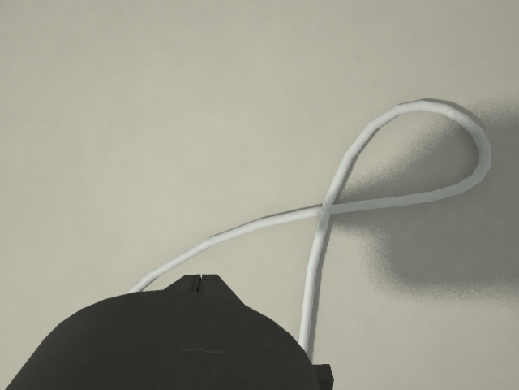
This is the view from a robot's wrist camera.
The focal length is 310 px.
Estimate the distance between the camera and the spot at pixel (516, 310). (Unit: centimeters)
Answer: 16.2
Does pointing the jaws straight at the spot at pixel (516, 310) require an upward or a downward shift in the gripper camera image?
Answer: down
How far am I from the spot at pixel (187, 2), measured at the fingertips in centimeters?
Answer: 19.7
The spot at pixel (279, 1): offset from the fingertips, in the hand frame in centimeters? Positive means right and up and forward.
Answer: (4.2, 13.2, 12.2)
